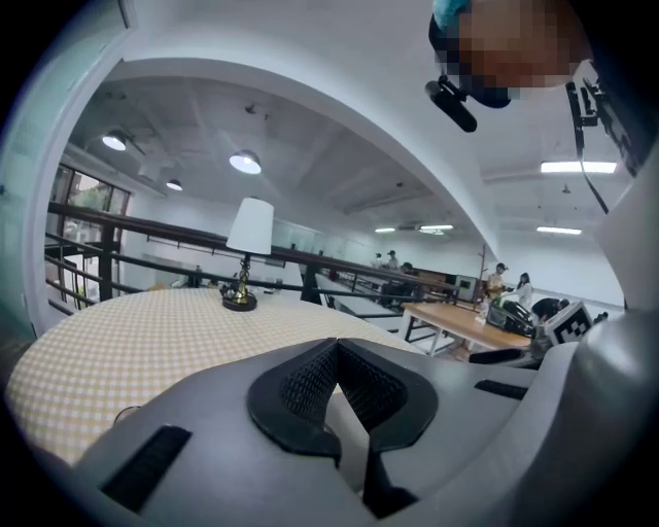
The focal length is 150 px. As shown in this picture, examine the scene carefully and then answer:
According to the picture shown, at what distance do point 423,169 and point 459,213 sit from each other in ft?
3.96

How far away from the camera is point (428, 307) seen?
1.26m

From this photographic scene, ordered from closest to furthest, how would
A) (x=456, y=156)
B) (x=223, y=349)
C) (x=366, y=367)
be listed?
1. (x=366, y=367)
2. (x=223, y=349)
3. (x=456, y=156)

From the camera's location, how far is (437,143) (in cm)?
147.0

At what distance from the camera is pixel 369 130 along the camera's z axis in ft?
3.50

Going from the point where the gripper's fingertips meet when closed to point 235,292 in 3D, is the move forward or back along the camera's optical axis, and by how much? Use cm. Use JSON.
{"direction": "forward", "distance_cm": 39.0}

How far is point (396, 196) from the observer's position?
13.885 feet

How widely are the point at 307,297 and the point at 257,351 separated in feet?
2.24

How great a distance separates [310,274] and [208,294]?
596 millimetres

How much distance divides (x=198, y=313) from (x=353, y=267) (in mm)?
947

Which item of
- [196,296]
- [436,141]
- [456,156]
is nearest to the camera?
[196,296]

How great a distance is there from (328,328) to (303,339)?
5.11 inches

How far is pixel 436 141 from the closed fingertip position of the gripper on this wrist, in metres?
2.46

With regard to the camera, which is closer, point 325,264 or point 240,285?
point 240,285

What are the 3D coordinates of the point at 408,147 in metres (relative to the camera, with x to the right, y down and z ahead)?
(0.703, -1.070, 1.174)

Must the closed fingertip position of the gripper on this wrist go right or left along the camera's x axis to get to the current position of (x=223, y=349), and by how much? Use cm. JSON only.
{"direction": "left", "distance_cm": 24.3}

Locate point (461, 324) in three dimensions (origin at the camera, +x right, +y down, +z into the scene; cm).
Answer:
(85.5, 41.5, 81.8)

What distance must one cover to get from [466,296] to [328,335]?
3059mm

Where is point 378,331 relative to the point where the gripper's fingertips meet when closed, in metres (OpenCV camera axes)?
(0.174, 0.224, 0.467)

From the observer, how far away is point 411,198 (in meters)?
3.91

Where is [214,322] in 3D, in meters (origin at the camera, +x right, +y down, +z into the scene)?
(-0.323, 0.166, 0.352)

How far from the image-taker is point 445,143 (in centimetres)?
159.2

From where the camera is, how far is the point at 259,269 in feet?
17.27

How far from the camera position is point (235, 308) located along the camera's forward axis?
1.509 feet

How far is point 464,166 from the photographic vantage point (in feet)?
6.32

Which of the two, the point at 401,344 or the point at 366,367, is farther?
the point at 401,344

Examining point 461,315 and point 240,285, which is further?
point 461,315
